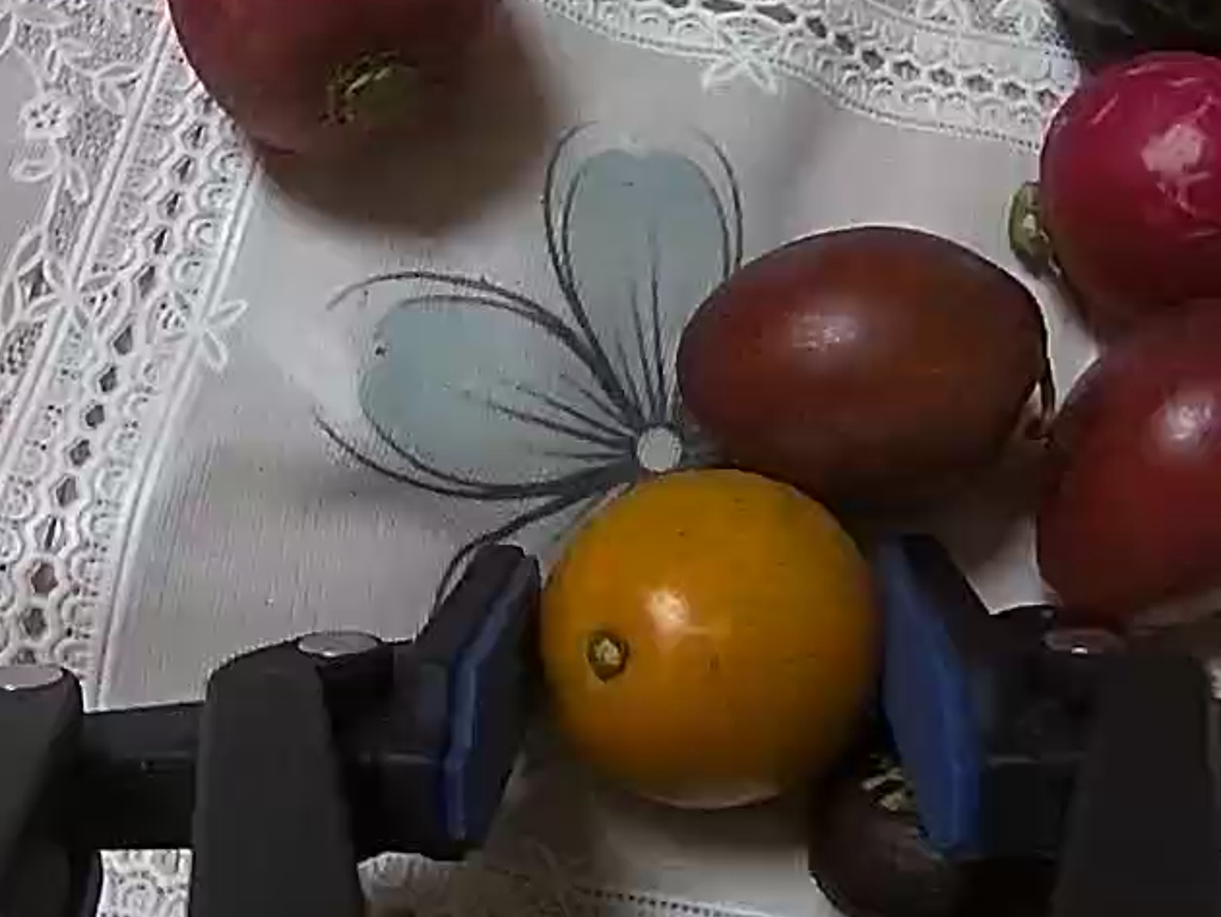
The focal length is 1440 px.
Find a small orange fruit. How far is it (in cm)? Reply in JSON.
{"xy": [702, 658], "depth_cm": 13.1}
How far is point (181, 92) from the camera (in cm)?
17.1
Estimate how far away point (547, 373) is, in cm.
16.7
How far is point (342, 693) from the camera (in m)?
0.104
